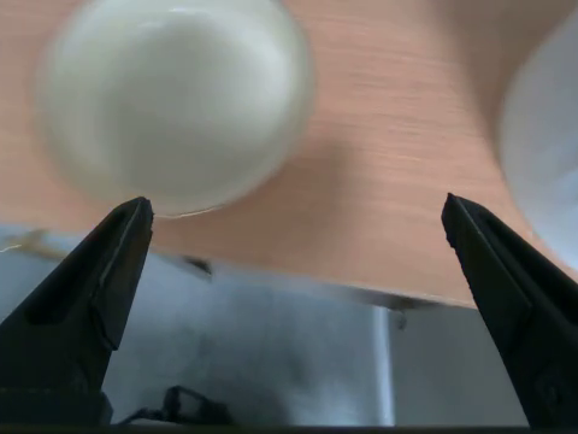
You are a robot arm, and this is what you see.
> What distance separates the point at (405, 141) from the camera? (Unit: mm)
It's 227 millimeters away.
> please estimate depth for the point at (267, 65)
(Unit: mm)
Roughly 239 millimeters.
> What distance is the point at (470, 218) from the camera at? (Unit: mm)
The depth is 108 millimeters.
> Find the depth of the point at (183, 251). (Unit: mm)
That's 216 millimeters.
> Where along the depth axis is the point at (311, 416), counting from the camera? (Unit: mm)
Its depth is about 932 millimeters.
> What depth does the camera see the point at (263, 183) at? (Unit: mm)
It's roughly 207 millimeters from the lens.
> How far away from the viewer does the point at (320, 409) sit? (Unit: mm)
I'd say 933 millimeters.
